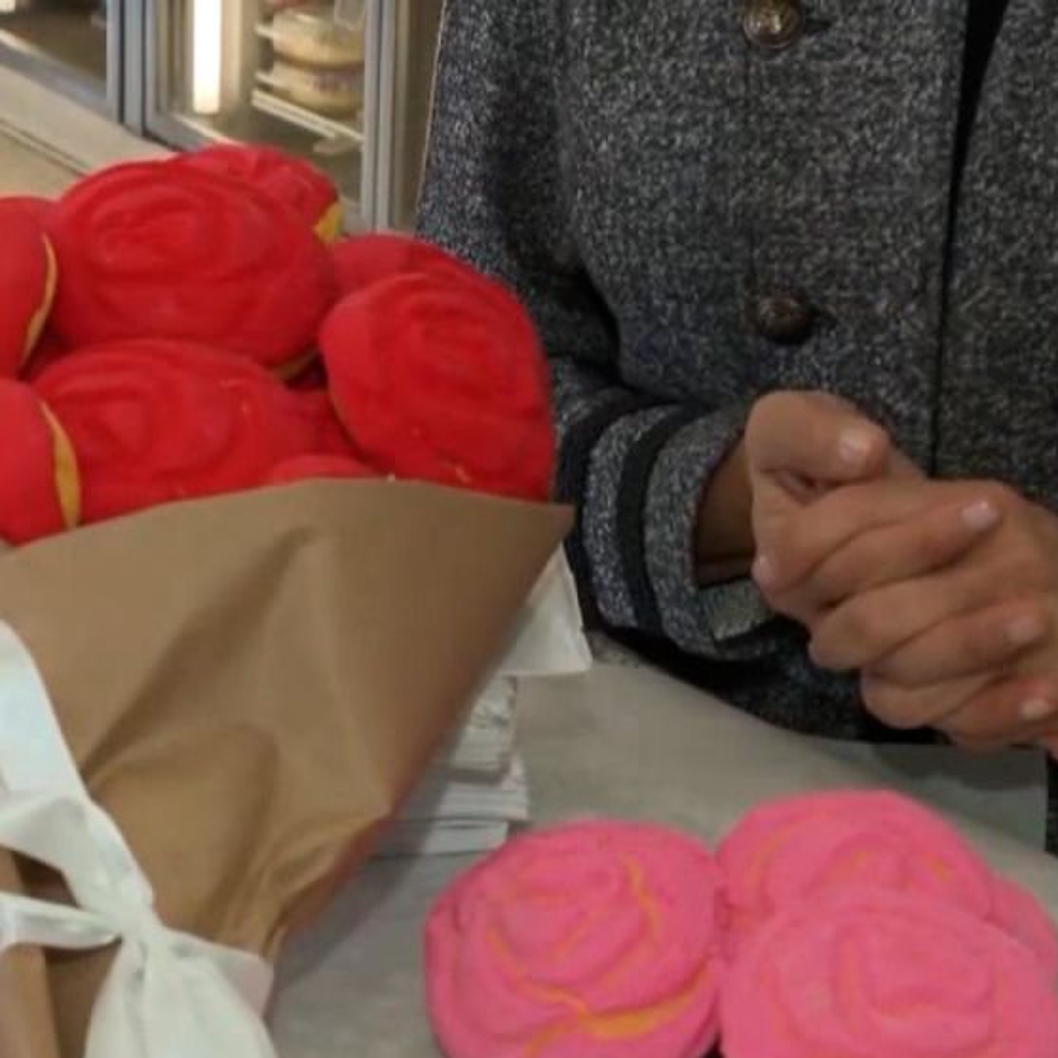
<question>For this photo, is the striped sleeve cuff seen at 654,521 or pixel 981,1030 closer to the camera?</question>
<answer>Pixel 981,1030 is nearer.</answer>
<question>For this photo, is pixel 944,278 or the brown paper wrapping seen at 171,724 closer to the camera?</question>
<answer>The brown paper wrapping seen at 171,724 is nearer.</answer>
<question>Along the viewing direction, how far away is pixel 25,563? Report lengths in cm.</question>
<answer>123.0 centimeters, roughly.</answer>
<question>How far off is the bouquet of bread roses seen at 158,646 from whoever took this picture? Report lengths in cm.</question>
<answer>That's 121.5 centimeters.</answer>
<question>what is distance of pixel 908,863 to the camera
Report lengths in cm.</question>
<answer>I'd estimate 122.0 centimeters.</answer>
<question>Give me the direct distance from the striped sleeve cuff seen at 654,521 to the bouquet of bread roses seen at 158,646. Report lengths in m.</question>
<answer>~0.464 meters</answer>
